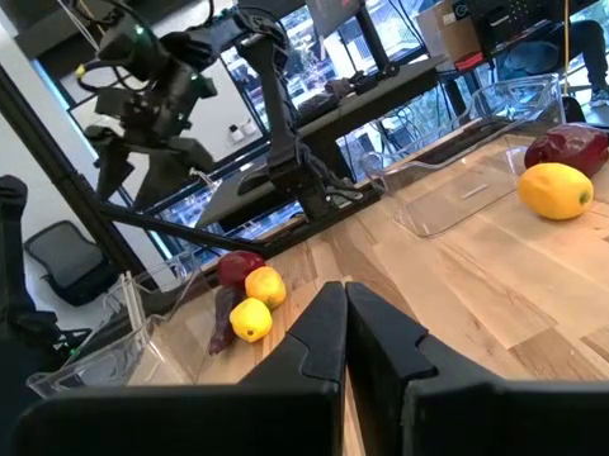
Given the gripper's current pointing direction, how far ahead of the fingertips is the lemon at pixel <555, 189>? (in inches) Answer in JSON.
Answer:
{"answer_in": 12.0}
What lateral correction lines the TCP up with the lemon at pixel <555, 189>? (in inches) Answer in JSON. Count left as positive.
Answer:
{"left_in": -9.2}
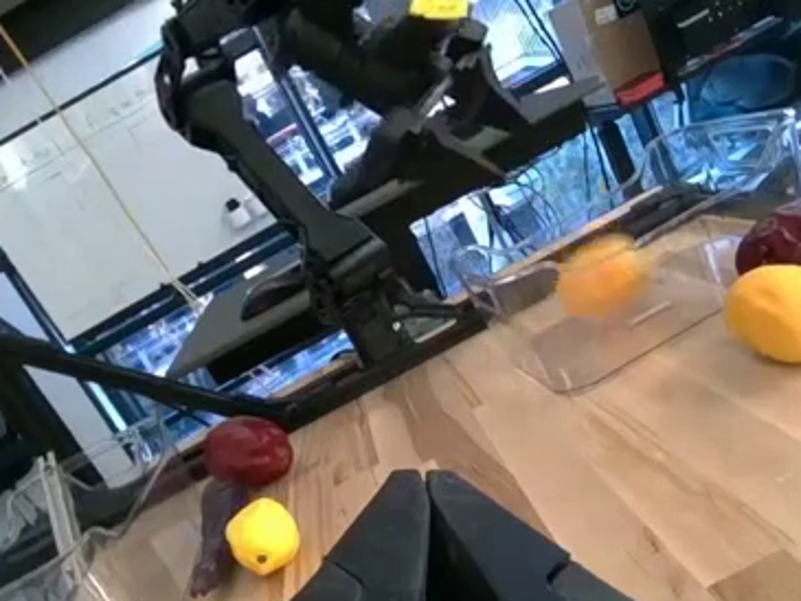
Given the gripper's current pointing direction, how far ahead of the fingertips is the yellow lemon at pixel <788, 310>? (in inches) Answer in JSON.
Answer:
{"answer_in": 12.0}
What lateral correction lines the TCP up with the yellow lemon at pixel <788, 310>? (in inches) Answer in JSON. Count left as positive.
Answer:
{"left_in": -9.2}
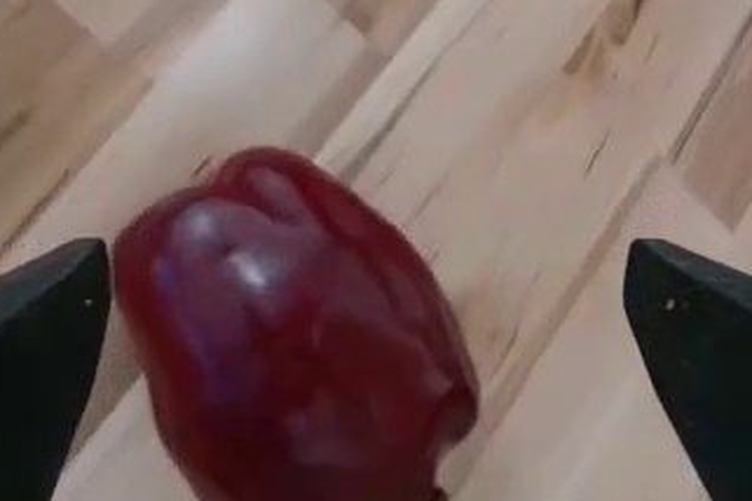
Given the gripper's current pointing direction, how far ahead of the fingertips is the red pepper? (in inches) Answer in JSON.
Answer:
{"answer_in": 1.2}
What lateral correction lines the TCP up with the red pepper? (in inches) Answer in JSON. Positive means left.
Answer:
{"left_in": 0.6}
